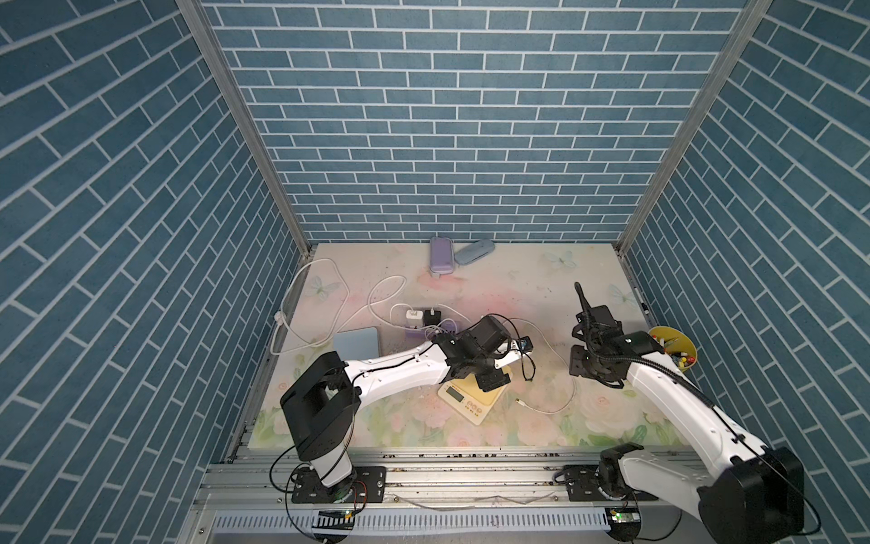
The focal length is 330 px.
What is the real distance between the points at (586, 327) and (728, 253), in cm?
44.4
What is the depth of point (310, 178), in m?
1.044
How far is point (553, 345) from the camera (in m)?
0.985
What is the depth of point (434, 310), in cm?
94.1
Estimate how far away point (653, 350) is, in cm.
56.0
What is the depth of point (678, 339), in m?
0.841
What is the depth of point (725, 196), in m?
0.811
